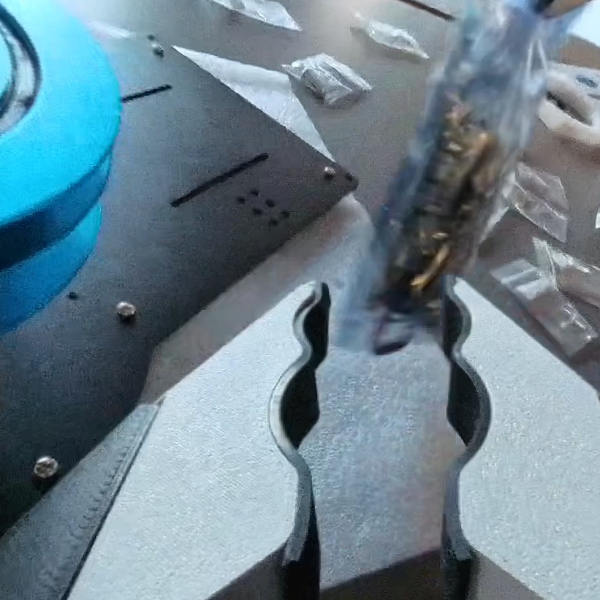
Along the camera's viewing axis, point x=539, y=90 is 15.2 centimetres out.
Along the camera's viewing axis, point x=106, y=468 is 8.7 centimetres out.
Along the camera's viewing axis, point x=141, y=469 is 8.6 centimetres out.
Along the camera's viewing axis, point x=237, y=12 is 40.8 centimetres out.
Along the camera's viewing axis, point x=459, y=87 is 14.4 centimetres out.
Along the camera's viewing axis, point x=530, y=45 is 14.4 centimetres out.
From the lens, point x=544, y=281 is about 32.0 centimetres away.
